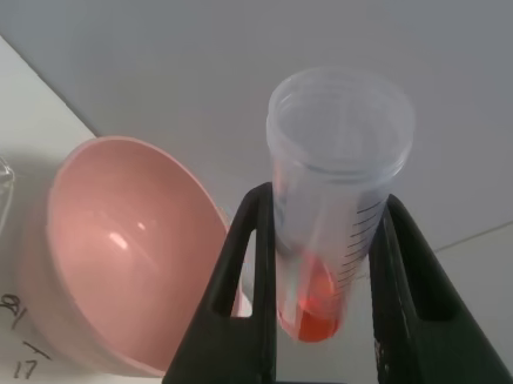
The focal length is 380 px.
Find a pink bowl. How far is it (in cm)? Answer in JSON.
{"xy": [117, 263], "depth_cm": 26.2}
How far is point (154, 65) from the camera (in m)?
0.281
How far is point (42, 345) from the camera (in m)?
0.220
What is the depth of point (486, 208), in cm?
34.2
